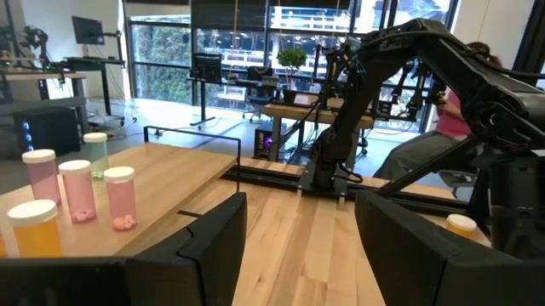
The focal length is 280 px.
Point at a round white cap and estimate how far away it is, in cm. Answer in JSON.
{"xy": [38, 156], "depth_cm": 29.1}
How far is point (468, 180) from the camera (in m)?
2.03
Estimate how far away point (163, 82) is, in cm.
479.9
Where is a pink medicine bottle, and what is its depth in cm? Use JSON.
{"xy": [74, 169], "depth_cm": 27.0}
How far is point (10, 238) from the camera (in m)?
0.25
